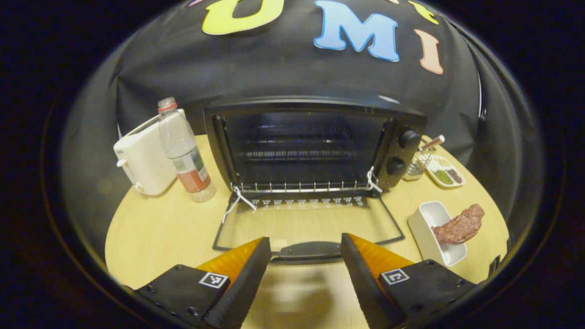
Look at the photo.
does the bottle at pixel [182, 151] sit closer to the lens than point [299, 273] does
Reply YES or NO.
NO

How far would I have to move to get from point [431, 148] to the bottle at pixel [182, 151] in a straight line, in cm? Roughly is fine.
48

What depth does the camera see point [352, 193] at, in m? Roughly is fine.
0.28

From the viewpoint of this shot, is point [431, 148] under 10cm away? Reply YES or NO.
NO

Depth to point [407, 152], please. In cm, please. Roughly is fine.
23

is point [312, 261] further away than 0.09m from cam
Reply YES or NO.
YES

